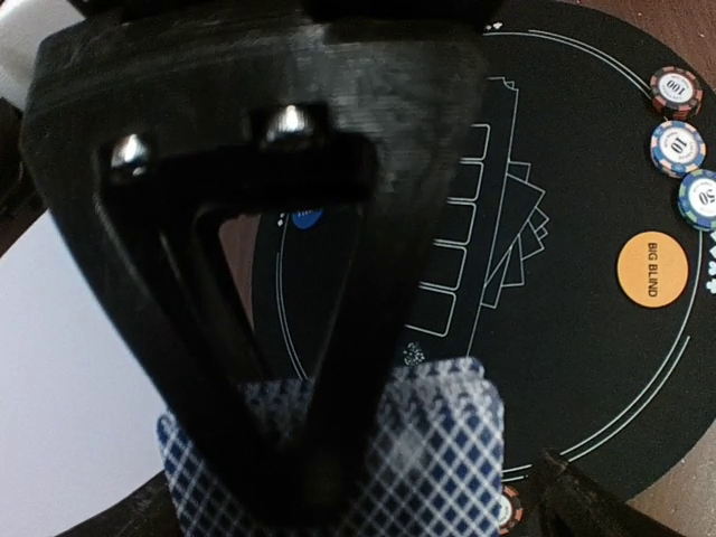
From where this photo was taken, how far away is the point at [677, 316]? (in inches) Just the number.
7.0
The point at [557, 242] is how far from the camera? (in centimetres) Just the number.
23.5
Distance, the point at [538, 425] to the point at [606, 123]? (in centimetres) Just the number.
22.0
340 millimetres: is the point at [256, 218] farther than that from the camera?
yes
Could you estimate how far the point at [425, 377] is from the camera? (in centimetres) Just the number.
6.5
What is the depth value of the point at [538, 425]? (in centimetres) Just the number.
22.0
